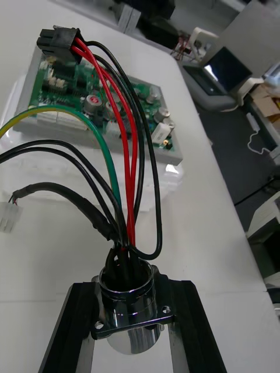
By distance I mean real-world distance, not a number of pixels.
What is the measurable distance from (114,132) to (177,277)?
0.241 meters

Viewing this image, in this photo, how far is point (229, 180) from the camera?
6.244 ft

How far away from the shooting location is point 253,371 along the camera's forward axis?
319 mm

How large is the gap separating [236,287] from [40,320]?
31.3 centimetres

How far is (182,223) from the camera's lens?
0.424 m

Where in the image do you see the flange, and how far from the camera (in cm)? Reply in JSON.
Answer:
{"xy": [158, 321], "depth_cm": 9.1}

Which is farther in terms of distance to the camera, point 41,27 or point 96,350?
point 41,27

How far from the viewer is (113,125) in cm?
25.9

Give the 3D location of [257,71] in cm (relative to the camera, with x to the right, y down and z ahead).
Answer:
(80.7, -77.4, 153.0)

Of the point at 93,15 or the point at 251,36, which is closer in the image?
the point at 251,36

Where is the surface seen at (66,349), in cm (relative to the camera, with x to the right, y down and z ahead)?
(-2.2, 5.1, 7.0)

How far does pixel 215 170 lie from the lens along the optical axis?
1.905ft

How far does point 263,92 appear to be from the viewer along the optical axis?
2.896 metres

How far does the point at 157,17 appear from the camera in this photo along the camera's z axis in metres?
2.465

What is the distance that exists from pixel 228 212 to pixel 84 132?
0.387m

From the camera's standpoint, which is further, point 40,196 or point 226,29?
point 226,29

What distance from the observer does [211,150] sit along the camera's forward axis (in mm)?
630

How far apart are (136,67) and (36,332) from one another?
726 millimetres
